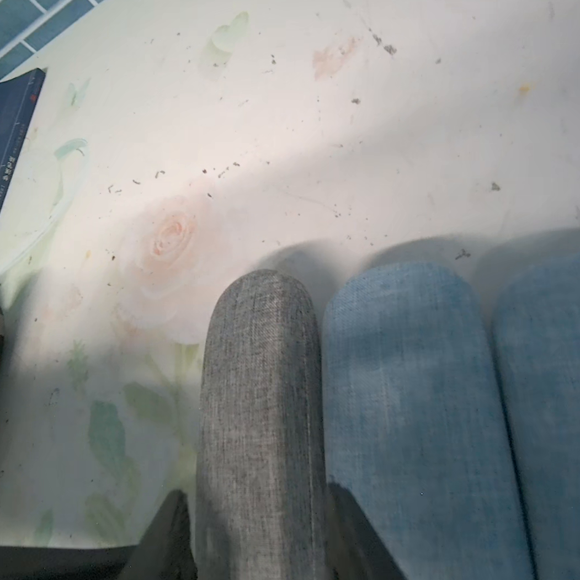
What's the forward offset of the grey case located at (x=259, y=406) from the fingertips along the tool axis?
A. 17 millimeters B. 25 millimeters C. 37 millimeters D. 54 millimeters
D. 54 millimeters
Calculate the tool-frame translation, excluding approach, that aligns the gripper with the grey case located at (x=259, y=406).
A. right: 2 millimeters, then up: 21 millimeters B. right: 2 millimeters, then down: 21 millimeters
B. right: 2 millimeters, then down: 21 millimeters
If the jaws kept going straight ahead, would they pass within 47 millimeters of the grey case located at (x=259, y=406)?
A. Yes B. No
A. Yes
